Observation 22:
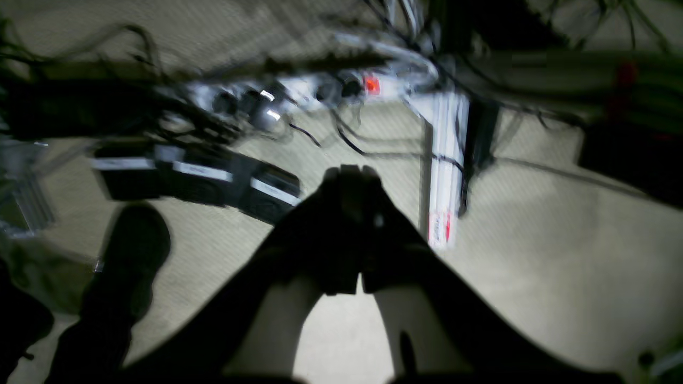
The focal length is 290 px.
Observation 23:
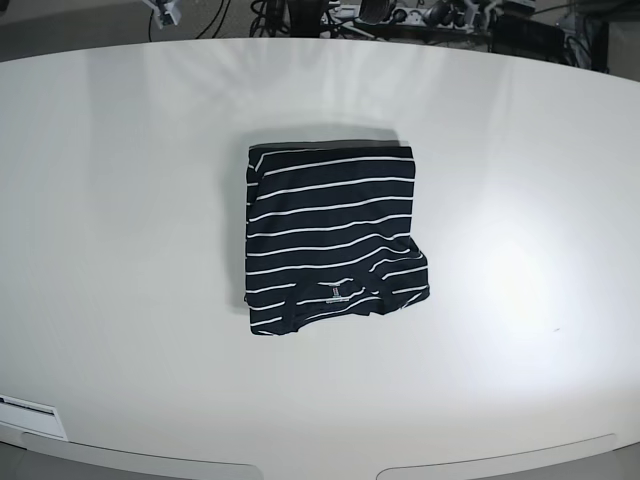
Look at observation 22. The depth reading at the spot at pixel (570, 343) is 97 centimeters.
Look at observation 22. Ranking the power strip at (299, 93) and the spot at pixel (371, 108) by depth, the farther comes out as the spot at pixel (371, 108).
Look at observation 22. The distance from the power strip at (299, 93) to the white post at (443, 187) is 34 centimeters.
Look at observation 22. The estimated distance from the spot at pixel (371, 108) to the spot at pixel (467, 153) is 21 centimeters.
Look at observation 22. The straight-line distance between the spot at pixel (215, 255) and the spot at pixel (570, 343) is 116 centimeters.
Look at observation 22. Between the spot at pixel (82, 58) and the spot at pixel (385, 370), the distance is 104 centimeters.
